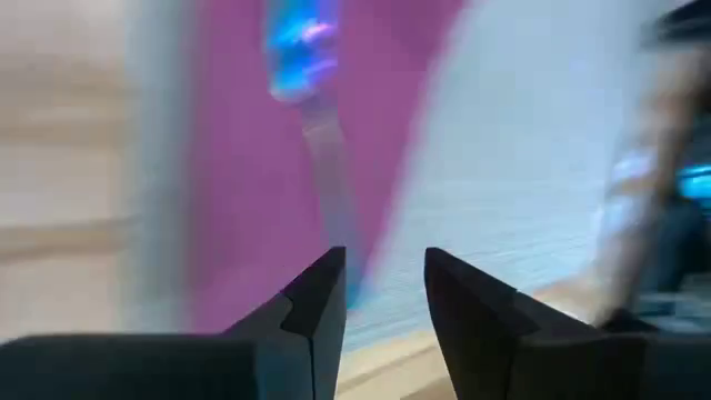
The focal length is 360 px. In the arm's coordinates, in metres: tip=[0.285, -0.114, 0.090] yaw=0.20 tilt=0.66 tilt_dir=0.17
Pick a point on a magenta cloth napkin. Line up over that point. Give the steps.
Magenta cloth napkin: pixel (256, 233)
Going straight down, the gripper lands at: (262, 189)
Offset right in the picture ≈ -0.006 m
Offset up in the picture ≈ -0.023 m
Picture right, in the arm's axes = (cos(yaw), sin(yaw)) = (cos(0.20), sin(0.20)) = (0.980, 0.199)
Picture up, in the arm's axes = (-sin(yaw), cos(yaw)) = (-0.199, 0.980)
Move = offset right × picture right + offset up × picture up = -0.006 × (0.980, 0.199) + (-0.023) × (-0.199, 0.980) = (-0.001, -0.024) m
New position = tip + move = (0.285, -0.114) + (-0.001, -0.024) = (0.284, -0.138) m
Length of the move = √((-0.001)² + (-0.024)²) = 0.024 m
Lined up before the move (within 0.02 m)? 0.024 ≥ 0.02, so no
